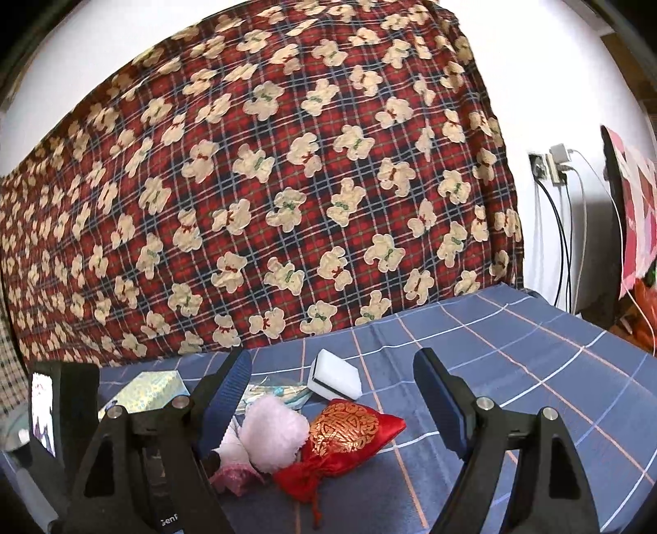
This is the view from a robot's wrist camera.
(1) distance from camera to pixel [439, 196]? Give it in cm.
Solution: It's about 44.1 centimeters away.
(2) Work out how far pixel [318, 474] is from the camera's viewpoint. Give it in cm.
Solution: Estimated at 15.9 centimeters.
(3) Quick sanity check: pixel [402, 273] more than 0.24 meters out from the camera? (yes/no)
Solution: yes
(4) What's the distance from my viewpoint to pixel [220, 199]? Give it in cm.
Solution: Roughly 39.2 centimeters.
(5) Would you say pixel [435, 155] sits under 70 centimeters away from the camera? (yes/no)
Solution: yes
